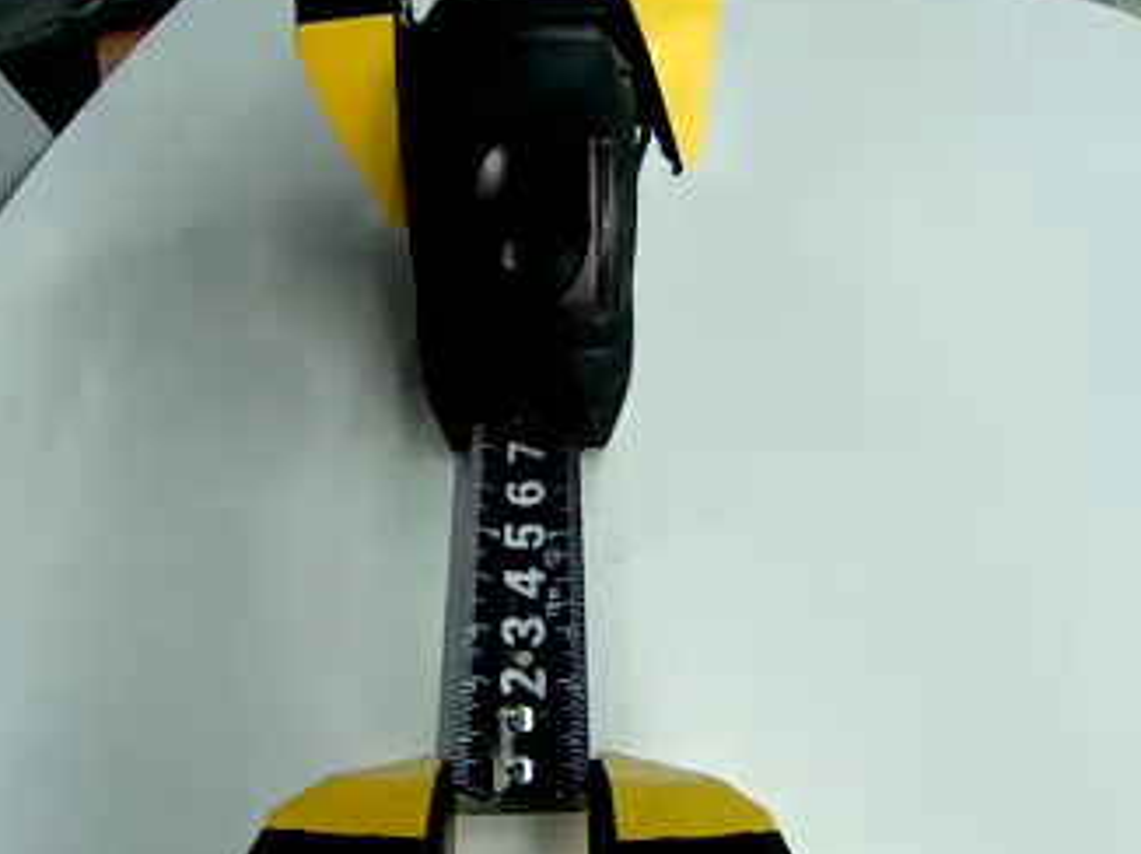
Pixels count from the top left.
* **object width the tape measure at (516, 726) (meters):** 0.022
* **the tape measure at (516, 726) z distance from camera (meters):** 0.113
